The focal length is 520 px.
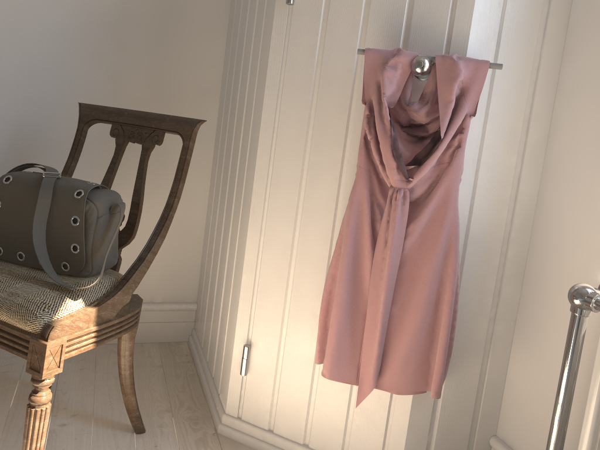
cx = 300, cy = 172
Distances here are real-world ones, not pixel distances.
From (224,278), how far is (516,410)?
0.91 metres

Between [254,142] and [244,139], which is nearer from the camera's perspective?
[254,142]

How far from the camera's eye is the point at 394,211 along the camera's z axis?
1.21 meters

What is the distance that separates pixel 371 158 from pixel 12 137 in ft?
4.14

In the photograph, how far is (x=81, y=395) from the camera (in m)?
1.60

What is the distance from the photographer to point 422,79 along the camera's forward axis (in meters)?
1.23

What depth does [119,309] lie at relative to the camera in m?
1.23

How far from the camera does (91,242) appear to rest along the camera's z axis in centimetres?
121

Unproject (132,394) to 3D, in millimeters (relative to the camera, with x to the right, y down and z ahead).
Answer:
(-457, 605, 1414)

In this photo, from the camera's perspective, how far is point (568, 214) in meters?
1.23

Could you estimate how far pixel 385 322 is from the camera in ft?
4.05

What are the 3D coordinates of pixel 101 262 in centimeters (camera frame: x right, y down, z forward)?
(-48, 22, 125)

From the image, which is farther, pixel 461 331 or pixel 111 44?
pixel 111 44

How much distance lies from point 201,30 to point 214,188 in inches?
23.2

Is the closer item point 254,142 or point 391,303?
point 391,303

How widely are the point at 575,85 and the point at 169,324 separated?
162 centimetres

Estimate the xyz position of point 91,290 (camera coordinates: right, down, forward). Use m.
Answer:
(-0.48, 0.27, 1.19)

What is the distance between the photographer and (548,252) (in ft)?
4.19

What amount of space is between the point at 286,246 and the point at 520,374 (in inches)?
27.0

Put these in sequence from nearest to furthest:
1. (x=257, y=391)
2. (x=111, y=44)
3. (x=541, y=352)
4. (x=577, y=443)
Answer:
1. (x=577, y=443)
2. (x=541, y=352)
3. (x=257, y=391)
4. (x=111, y=44)

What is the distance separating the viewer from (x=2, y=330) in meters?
1.09

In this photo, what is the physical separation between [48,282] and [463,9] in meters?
1.14

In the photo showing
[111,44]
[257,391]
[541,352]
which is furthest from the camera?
[111,44]
